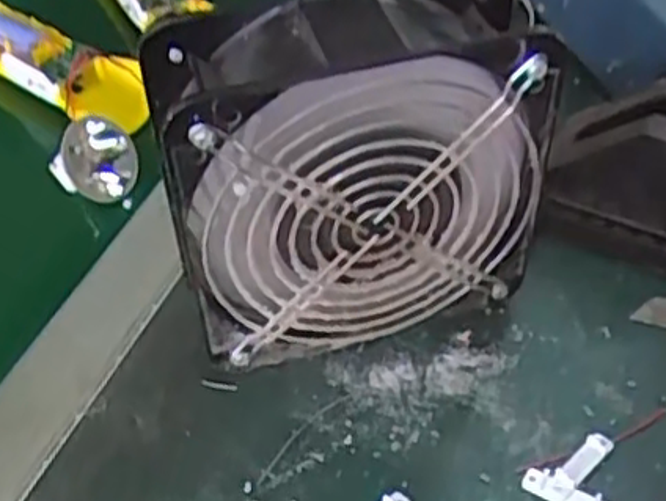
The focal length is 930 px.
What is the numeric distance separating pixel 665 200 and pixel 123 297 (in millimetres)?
262

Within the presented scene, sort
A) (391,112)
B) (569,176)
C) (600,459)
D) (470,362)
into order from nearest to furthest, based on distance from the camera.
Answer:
(391,112) → (600,459) → (470,362) → (569,176)

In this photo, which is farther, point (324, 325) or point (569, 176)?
point (569, 176)

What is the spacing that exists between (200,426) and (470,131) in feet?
0.548

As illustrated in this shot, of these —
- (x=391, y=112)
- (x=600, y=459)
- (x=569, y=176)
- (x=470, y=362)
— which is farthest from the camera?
(x=569, y=176)

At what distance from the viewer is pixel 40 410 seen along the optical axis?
1.336 ft

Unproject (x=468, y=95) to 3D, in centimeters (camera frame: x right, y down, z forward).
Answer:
(4.9, -5.6, 33.7)

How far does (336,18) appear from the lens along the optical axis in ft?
1.113

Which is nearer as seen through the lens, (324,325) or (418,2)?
(418,2)

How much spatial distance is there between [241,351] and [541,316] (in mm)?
142

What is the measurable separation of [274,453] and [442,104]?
6.30 inches

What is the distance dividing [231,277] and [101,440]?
0.307 ft

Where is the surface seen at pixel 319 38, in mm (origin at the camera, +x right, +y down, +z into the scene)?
(-5, -74, 332)

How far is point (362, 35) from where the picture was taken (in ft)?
1.085

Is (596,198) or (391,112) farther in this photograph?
(596,198)

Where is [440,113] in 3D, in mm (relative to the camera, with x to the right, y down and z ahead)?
(39, -49, 339)

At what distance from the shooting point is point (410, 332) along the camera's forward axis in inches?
16.89

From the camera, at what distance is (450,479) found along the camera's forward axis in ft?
1.232

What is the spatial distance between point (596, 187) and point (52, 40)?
0.326 m

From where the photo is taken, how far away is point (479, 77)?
33.6cm

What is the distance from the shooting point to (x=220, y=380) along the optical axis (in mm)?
410

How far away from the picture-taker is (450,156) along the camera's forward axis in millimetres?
354

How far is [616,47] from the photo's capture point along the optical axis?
0.524 metres
